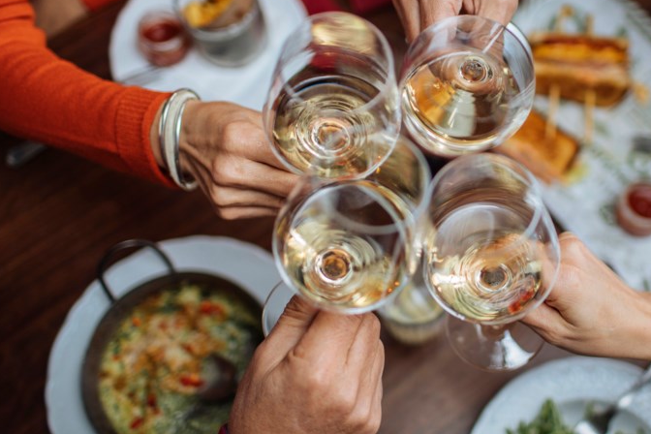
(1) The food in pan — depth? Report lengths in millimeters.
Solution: Approx. 773 millimeters
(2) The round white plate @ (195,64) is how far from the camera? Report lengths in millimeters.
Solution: Approx. 876 millimeters
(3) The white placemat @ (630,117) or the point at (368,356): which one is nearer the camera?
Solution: The point at (368,356)
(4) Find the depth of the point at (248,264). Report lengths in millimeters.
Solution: Approx. 809 millimeters
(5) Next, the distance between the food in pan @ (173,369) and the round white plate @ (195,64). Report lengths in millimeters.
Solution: Approx. 303 millimeters
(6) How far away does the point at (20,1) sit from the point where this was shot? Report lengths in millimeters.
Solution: Approx. 810 millimeters
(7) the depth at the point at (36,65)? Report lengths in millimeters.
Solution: Approx. 780 millimeters
